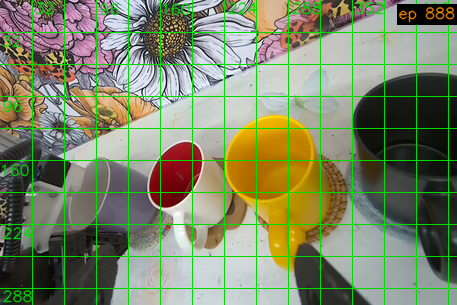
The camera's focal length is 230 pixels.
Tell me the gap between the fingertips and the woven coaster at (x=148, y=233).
Around 11.5 in, I'd say.

